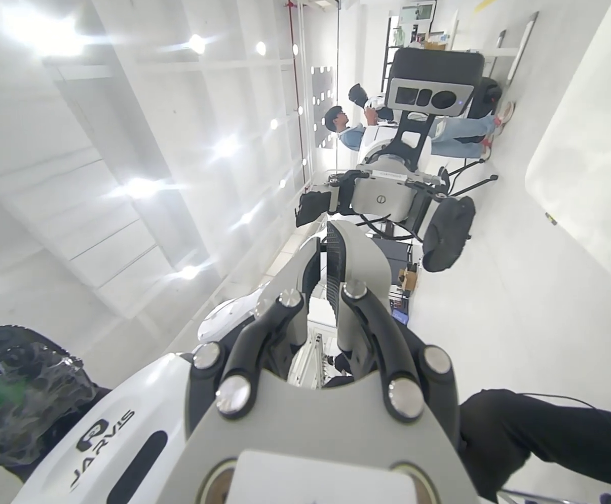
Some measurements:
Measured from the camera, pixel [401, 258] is 4.3 meters away.
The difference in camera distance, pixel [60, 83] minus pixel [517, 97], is 0.8 meters.
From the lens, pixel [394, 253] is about 4.4 meters away.
